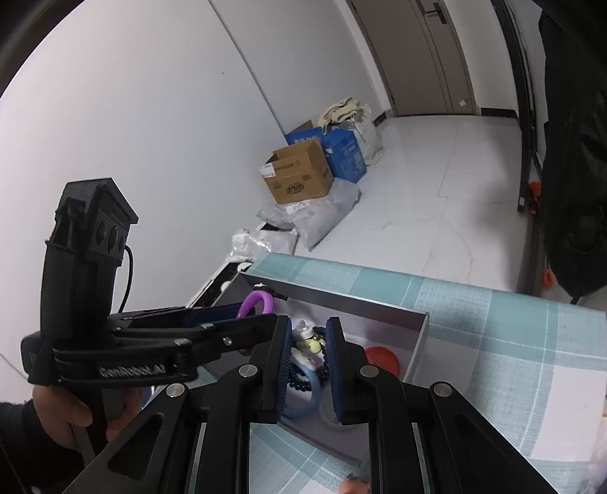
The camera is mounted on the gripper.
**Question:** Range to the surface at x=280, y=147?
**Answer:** 48.4 in

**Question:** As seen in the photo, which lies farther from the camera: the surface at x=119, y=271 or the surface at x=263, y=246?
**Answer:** The surface at x=263, y=246

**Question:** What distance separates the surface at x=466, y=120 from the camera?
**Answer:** 58.4 in

